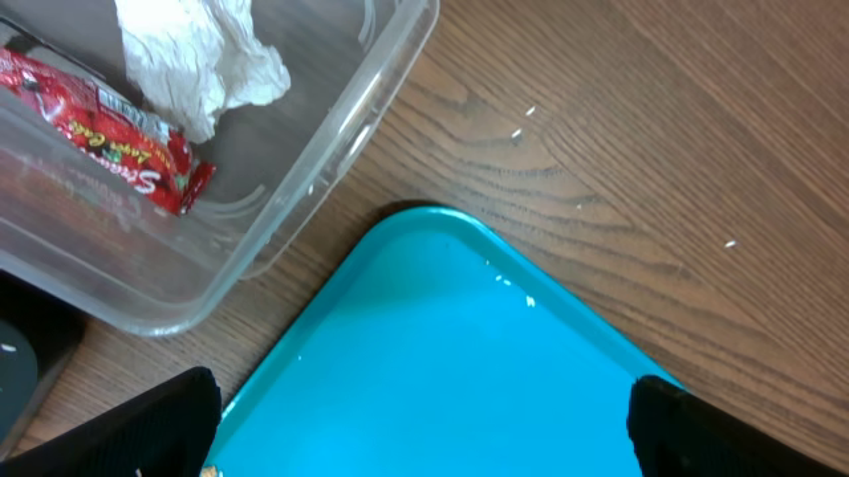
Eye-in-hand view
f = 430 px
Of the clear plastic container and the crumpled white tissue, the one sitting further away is the clear plastic container.
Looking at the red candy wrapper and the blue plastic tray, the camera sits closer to the red candy wrapper.
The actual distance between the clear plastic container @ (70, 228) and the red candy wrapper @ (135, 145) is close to 67 millimetres.
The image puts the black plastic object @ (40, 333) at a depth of 198 millimetres.
